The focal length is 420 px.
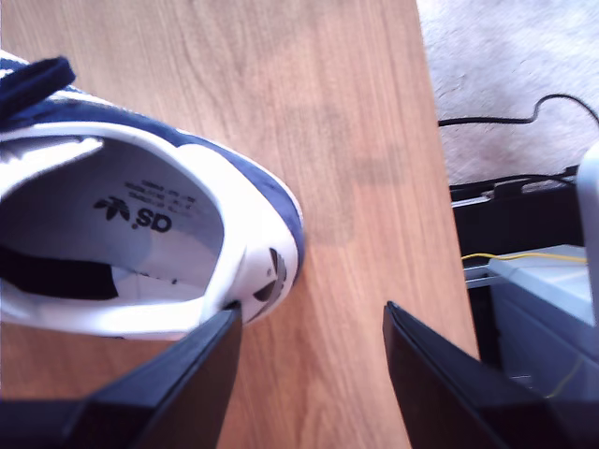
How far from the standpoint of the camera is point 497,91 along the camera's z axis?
1007 mm

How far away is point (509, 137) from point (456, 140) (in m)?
0.122

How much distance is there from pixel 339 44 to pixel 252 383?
183 mm

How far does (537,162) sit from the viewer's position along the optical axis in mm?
1014

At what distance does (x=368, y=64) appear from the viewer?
20.9 cm

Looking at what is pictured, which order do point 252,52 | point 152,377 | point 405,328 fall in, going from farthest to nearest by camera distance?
point 252,52 → point 405,328 → point 152,377

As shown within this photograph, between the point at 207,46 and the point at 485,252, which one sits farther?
the point at 485,252

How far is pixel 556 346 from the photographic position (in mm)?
610

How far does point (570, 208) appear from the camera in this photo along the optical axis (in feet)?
2.789

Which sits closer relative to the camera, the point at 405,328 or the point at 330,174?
the point at 405,328

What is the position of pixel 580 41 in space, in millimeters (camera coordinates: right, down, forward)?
(631, -420, 976)

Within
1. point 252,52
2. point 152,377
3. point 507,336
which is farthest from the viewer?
point 507,336

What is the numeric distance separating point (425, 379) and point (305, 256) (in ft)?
0.422

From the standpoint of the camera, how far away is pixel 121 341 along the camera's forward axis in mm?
237

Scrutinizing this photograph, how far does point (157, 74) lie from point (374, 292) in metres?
0.157

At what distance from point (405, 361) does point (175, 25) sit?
0.192 metres

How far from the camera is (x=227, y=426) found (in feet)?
0.780

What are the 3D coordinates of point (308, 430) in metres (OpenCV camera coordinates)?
(0.002, 0.114, 0.235)

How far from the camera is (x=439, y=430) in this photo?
0.299 ft

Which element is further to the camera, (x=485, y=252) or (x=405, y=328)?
(x=485, y=252)

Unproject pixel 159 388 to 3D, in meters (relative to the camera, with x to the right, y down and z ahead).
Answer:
(-0.028, 0.032, 0.082)

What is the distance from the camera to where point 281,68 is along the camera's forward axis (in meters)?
0.212

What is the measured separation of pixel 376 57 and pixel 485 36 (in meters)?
0.939
